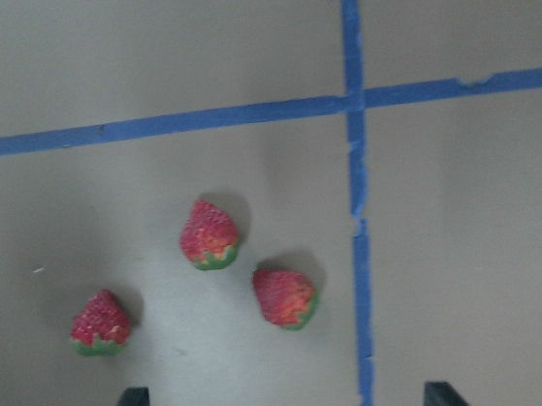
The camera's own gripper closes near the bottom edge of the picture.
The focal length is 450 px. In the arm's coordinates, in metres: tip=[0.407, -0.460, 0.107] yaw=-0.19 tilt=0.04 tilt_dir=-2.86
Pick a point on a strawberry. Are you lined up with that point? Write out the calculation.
Strawberry: at (100, 329)
Where the gripper would land: (279, 324)
Error right in the image: about -0.099 m
Error up in the image: about -0.004 m
Image right, in the arm's axes = (cos(yaw), sin(yaw)) = (cos(-0.19), sin(-0.19)) = (0.982, -0.189)
Image up, in the arm's axes = (-sin(yaw), cos(yaw)) = (0.189, 0.982)
Move = error right * image right + error up * image up = -0.099 * (0.982, -0.189) + (-0.004) * (0.189, 0.982) = (-0.098, 0.015) m
Goal = tip + move = (0.407, -0.460) + (-0.098, 0.015) = (0.309, -0.445) m
Length of the move = sqrt((-0.098)^2 + 0.015^2) = 0.099 m
Lined up (within 0.02 m)? 0.099 >= 0.02, so no
